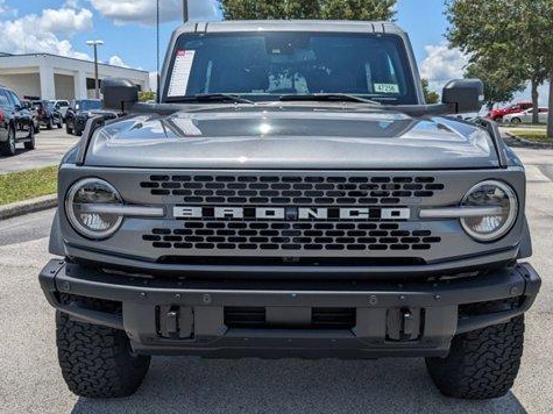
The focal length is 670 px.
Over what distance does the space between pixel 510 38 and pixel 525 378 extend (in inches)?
886

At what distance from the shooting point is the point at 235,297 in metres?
2.44

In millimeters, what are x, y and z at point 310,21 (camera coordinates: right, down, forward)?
(238, -1309, 4715)

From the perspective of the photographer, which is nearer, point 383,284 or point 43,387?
point 383,284

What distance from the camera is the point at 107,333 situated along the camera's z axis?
2.92 meters

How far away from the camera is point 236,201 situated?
2.47 metres

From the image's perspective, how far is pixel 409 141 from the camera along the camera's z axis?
2.69 metres

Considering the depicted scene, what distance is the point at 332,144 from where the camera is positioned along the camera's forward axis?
8.51 feet

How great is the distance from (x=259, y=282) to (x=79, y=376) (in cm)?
107

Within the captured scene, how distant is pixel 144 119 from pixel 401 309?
5.43 feet

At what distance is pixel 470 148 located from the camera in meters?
2.69

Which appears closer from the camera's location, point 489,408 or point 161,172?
point 161,172

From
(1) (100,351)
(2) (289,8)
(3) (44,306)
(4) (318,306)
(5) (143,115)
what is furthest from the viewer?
(2) (289,8)

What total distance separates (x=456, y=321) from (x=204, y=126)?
4.46ft

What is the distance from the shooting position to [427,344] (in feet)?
8.39

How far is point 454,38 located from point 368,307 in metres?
27.1

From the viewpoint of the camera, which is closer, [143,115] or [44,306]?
[143,115]

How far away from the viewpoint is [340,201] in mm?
2474

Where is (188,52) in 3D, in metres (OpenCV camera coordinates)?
(-0.57, -0.99, 4.30)

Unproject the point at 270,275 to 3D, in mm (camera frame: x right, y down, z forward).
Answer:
(-22, 256, 2510)

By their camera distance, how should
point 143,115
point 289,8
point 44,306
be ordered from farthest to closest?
point 289,8 > point 44,306 > point 143,115

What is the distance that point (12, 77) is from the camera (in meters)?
64.6

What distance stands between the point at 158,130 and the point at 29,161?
46.4 feet
